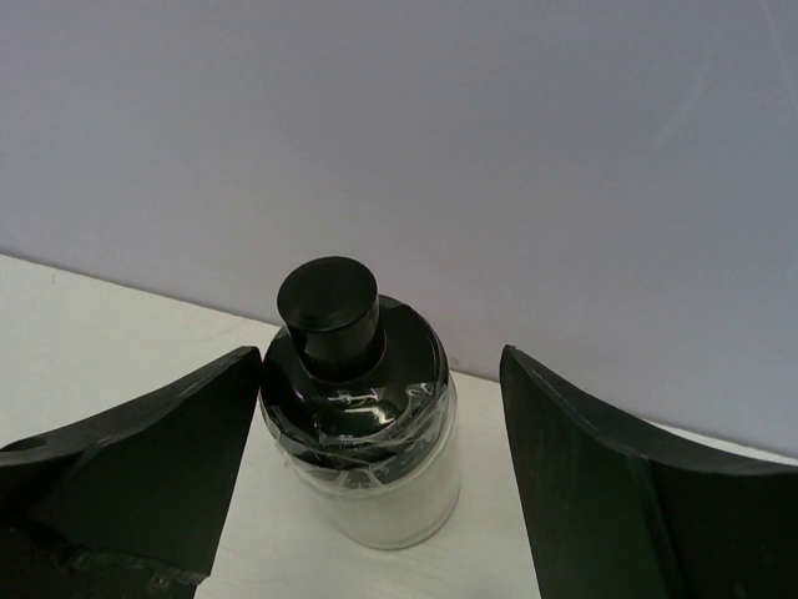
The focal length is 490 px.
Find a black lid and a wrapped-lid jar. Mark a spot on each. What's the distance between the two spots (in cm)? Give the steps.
Black lid: pixel (328, 300), depth ≈ 11.7 cm
Wrapped-lid jar: pixel (358, 398), depth ≈ 12.9 cm
Gap in the image plane ≈ 2.7 cm
Depth gap = 12.9 - 11.7 = 1.2 cm
Distance = √(gap in the image plane² + depth gap²) = √(2.7² + 1.2²) = 3.0 cm
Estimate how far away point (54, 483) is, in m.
0.061
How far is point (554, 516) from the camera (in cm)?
9.9
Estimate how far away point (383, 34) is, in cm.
13.3
